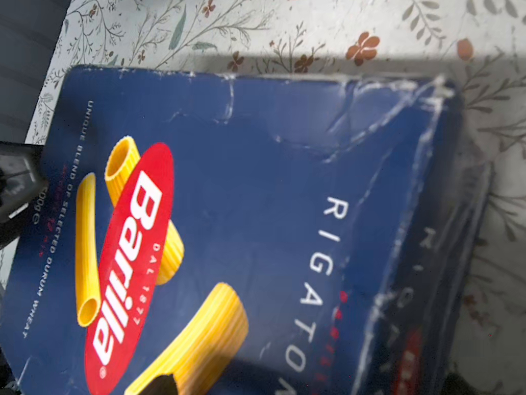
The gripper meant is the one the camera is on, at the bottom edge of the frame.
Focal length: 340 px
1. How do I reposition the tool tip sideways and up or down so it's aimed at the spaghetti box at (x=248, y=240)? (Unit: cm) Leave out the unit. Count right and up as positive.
(-1.4, +3.8)
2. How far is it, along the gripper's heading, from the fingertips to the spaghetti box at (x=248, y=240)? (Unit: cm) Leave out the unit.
1.5
